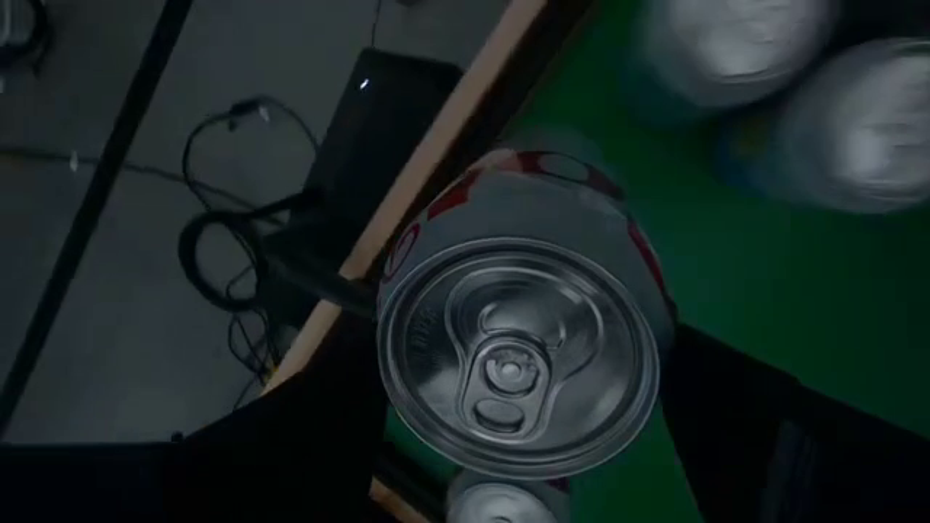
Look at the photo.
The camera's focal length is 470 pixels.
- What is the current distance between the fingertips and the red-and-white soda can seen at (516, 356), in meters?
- Approx. 0.015m
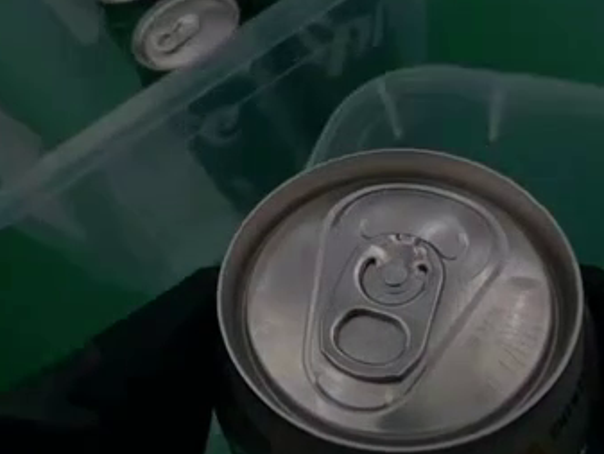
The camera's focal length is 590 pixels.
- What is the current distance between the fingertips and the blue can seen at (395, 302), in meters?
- Approx. 0.019m
